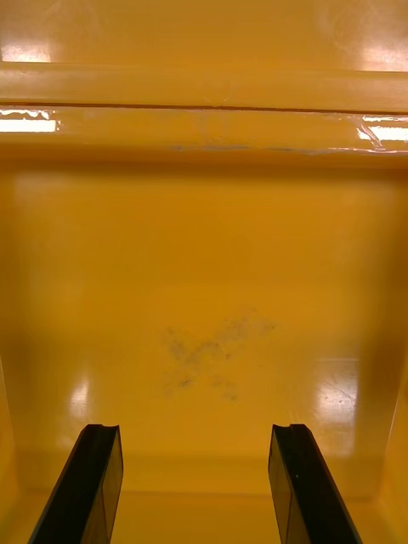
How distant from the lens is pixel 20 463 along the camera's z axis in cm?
27.1

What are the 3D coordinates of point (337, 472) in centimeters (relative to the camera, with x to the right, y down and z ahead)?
(11.6, 16.5, 27.4)

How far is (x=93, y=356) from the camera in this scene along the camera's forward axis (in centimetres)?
24.4

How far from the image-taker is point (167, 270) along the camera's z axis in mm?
226

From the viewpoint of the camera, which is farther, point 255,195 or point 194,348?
point 194,348

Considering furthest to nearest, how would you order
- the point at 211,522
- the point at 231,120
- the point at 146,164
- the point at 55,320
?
the point at 211,522, the point at 55,320, the point at 146,164, the point at 231,120

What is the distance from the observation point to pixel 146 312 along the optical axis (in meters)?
0.23

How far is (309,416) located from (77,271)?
204 millimetres

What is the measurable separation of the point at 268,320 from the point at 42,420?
0.19 metres

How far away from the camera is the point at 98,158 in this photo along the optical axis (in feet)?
0.62

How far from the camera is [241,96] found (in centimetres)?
13.7

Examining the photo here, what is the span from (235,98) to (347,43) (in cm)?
10.4

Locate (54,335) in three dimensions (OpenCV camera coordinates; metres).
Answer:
(-0.102, 0.046, 0.240)

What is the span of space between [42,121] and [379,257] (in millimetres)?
212

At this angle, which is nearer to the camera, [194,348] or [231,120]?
[231,120]

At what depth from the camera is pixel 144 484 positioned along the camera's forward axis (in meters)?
0.28

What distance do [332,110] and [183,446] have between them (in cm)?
25.2

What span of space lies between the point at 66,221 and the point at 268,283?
5.48 inches

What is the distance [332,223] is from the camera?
0.22 metres

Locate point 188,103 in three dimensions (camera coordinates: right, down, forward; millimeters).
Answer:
(-4, -70, 138)

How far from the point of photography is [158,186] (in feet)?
0.69

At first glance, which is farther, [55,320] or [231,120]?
[55,320]

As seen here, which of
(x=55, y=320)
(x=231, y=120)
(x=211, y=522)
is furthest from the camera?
(x=211, y=522)
